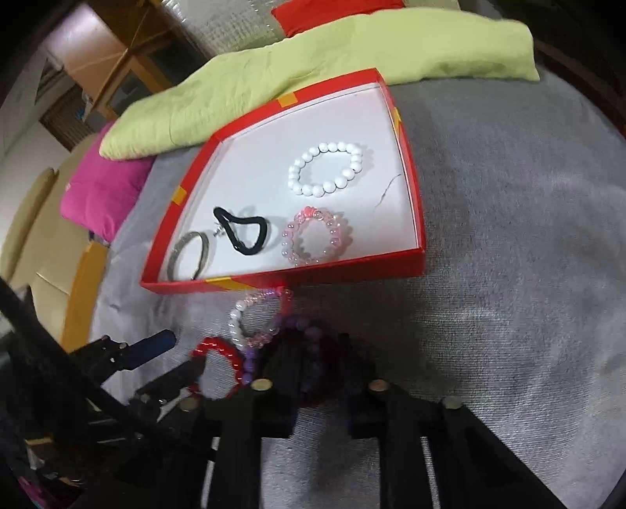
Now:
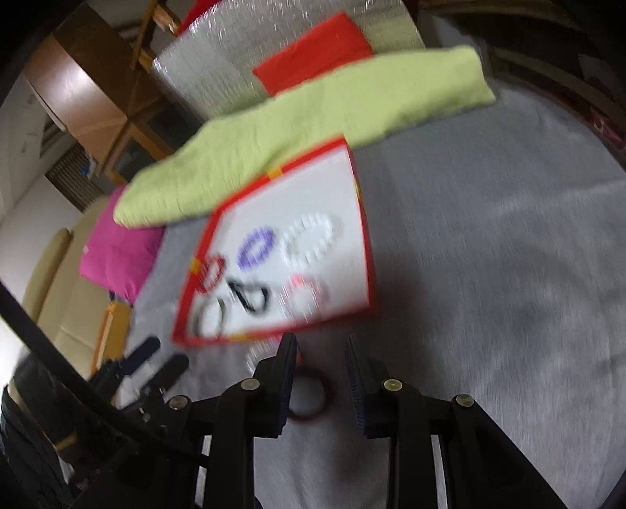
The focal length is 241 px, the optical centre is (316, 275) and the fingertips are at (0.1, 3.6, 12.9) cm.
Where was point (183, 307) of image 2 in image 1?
[159, 244]
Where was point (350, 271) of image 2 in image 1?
[382, 206]
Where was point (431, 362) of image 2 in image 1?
[487, 339]
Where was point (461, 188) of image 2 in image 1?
[511, 146]
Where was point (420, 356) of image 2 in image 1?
[475, 329]
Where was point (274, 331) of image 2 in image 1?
[270, 273]
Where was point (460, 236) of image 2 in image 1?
[513, 195]
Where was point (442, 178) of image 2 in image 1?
[489, 131]
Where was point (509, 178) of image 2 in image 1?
[560, 153]
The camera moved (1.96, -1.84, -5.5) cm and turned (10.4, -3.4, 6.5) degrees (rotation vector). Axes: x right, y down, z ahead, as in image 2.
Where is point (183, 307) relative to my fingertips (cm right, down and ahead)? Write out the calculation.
Match in image 1: (159, 244)
Lens distortion: too large to triangulate
Depth by eye ≈ 30.1 cm
Right of the camera ≈ -18.8 cm
Down from the camera ≈ 4.6 cm
Offset = (right, down, depth) - fingertips = (-18.8, 4.6, 30.1) - (0.1, 3.6, 12.9) = (-18.9, 1.0, 17.2) cm
Would the fingertips close on that exact spot? no
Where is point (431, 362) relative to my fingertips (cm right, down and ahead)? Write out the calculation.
Match in image 1: (487, 339)
Lens distortion: too large to triangulate
Depth by eye ≈ 14.1 cm
Right of the camera ≈ 7.7 cm
Down from the camera ≈ 5.8 cm
Offset = (right, down, depth) - fingertips = (7.7, 5.8, 14.1) - (0.1, 3.6, 12.9) = (7.6, 2.2, 1.2) cm
Would the fingertips close on that exact spot? no
